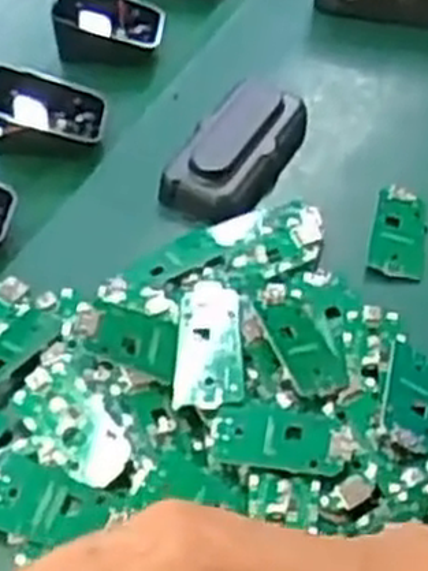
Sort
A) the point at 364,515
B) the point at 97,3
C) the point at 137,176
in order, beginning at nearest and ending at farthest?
the point at 364,515
the point at 137,176
the point at 97,3

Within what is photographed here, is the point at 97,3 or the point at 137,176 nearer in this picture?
the point at 137,176

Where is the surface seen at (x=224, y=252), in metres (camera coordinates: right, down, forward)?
(0.006, -0.018, 0.539)

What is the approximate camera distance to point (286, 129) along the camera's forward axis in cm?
59.1

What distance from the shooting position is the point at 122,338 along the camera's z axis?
488 mm

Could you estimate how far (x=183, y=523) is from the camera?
0.315 metres

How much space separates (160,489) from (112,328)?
3.19 inches

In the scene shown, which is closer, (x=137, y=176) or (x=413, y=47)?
(x=137, y=176)

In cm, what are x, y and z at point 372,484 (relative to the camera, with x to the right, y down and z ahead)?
(7.3, 9.1, 46.4)

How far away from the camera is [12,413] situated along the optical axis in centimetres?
48.5

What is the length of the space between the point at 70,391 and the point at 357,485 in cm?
14.0

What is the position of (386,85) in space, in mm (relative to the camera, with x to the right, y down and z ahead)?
(113, -131, 649)

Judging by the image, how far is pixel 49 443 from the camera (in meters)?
0.471

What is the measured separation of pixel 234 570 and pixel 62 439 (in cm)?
19.4

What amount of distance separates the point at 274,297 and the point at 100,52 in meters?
0.230

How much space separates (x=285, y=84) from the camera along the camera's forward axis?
25.16 inches

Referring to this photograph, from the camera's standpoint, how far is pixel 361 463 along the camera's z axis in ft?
1.540

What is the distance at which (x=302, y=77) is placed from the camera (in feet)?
2.123

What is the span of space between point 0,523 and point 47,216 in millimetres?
196

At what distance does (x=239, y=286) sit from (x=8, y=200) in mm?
144

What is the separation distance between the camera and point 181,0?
0.711 m

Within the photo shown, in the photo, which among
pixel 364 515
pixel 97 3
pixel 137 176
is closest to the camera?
pixel 364 515

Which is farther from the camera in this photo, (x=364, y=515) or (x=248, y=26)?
(x=248, y=26)
